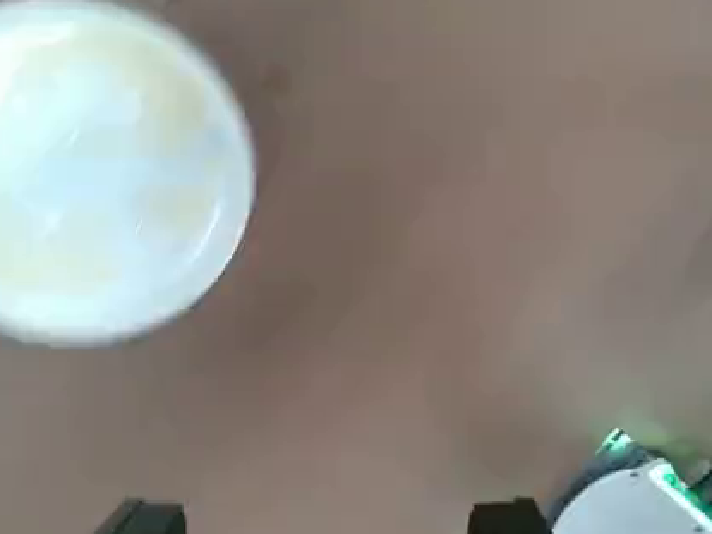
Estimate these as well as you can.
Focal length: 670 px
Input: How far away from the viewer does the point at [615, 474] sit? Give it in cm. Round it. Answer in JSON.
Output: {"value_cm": 64}
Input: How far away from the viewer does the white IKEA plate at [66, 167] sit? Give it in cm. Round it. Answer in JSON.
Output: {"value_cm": 37}
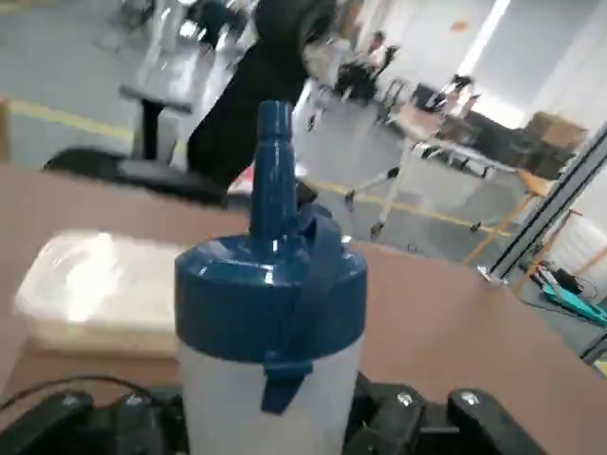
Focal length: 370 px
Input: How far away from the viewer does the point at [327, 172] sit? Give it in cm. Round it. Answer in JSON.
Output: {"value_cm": 338}
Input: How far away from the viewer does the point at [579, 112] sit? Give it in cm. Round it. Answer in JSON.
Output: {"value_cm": 401}
